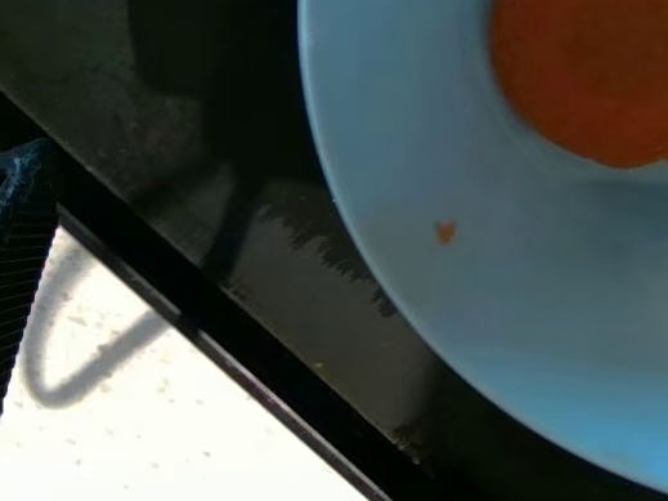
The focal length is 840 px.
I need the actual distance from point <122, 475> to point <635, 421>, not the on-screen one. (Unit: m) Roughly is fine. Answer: 0.18
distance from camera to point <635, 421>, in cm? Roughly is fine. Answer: 12
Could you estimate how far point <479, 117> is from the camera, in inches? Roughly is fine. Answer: 5
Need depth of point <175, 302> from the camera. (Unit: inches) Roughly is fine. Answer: 7
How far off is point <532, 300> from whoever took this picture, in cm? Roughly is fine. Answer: 13
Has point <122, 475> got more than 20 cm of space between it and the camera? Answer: Yes
